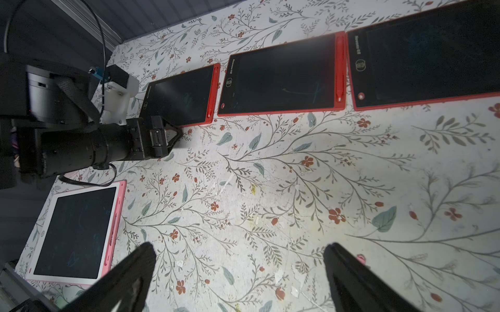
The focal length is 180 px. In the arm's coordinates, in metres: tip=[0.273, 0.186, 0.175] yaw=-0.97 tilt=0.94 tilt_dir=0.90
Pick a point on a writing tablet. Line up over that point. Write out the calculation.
Writing tablet: pixel (289, 77)
Going straight down, the gripper lands at: (289, 243)
Error right in the picture ≈ 0.028 m
Error up in the picture ≈ 0.248 m
Picture right, in the arm's axes = (cos(yaw), sin(yaw)) = (cos(-0.97), sin(-0.97)) = (0.565, -0.825)
Picture up, in the arm's axes = (-sin(yaw), cos(yaw)) = (0.825, 0.565)
Move = error right × picture right + error up × picture up = 0.028 × (0.565, -0.825) + 0.248 × (0.825, 0.565) = (0.220, 0.117) m
Goal = tip + move = (0.273, 0.186) + (0.220, 0.117) = (0.493, 0.303) m
Length of the move = √(0.220² + 0.117²) = 0.249 m
Lined up before the move (within 0.02 m)? 0.249 ≥ 0.02, so no
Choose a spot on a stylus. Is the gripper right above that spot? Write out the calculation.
Stylus: pixel (339, 46)
Going straight down, the gripper lands at: (289, 243)
Error right in the picture ≈ 0.113 m
Error up in the picture ≈ 0.278 m
Picture right, in the arm's axes = (cos(yaw), sin(yaw)) = (cos(-0.97), sin(-0.97)) = (0.565, -0.825)
Picture up, in the arm's axes = (-sin(yaw), cos(yaw)) = (0.825, 0.565)
Move = error right × picture right + error up × picture up = 0.113 × (0.565, -0.825) + 0.278 × (0.825, 0.565) = (0.293, 0.064) m
Goal = tip + move = (0.273, 0.186) + (0.293, 0.064) = (0.566, 0.250) m
Length of the move = √(0.293² + 0.064²) = 0.300 m
Lined up (within 0.02 m)? 0.300 ≥ 0.02, so no
